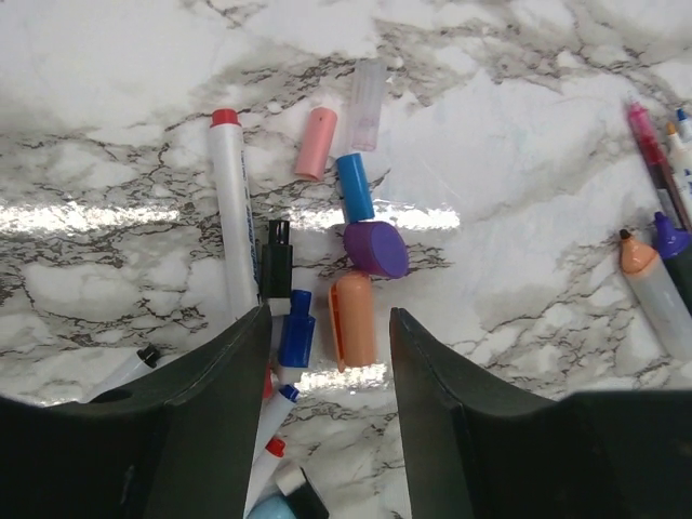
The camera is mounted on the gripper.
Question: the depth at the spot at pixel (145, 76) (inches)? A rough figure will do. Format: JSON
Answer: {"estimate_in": 7}

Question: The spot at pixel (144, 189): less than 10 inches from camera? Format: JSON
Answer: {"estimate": true}

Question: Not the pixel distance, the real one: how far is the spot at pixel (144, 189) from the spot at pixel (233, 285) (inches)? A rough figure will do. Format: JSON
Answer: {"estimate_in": 2}

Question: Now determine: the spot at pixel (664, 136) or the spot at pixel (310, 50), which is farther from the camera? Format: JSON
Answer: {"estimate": "spot at pixel (664, 136)"}

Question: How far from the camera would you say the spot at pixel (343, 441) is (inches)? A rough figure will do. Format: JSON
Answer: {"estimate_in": 8}

